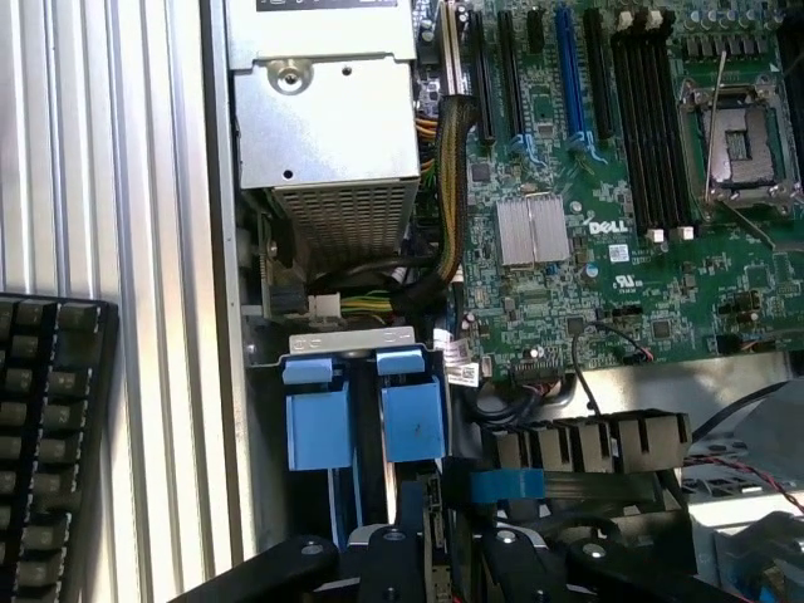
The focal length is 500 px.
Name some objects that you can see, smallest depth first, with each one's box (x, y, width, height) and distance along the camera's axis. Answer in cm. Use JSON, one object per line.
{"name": "blue drive bracket", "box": [283, 357, 51, 29], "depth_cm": 16.7}
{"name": "blue drive bracket", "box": [376, 348, 50, 29], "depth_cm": 16.9}
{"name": "blue drive bracket", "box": [286, 382, 68, 89], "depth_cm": 17.0}
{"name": "silver power supply", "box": [227, 0, 193, 270], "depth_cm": 17.1}
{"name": "blue drive bracket", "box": [382, 376, 64, 86], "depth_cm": 17.2}
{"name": "black keyboard", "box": [0, 293, 118, 310], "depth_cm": 29.2}
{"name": "blue expansion slot", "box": [555, 6, 51, 157], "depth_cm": 31.3}
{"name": "silver heat sink", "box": [496, 193, 74, 73], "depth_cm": 31.3}
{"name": "green motherboard", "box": [464, 0, 340, 381], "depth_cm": 32.4}
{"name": "black memory slot", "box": [470, 11, 25, 133], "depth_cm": 32.6}
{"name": "black memory slot", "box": [583, 9, 31, 130], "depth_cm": 33.0}
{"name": "black memory slot", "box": [497, 10, 28, 128], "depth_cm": 33.1}
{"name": "metal CPU socket", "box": [681, 84, 113, 130], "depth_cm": 33.4}
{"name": "black memory slot", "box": [612, 11, 80, 224], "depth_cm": 33.4}

